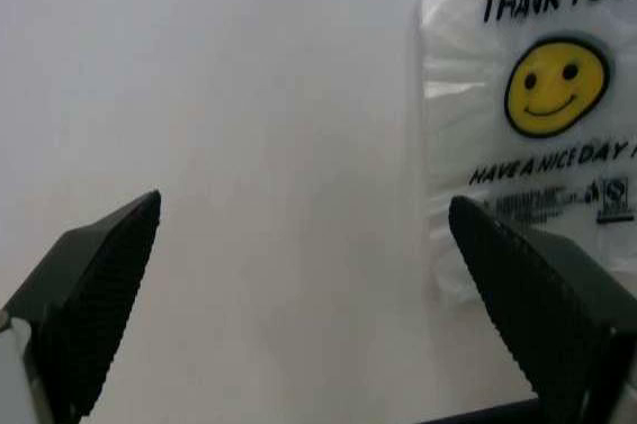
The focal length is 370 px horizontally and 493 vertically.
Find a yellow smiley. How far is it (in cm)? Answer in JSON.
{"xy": [558, 82], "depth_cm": 43.9}
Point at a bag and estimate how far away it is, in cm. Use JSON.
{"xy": [528, 24], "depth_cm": 42.1}
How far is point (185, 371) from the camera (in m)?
0.553
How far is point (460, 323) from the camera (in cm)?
52.7
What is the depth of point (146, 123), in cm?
47.1
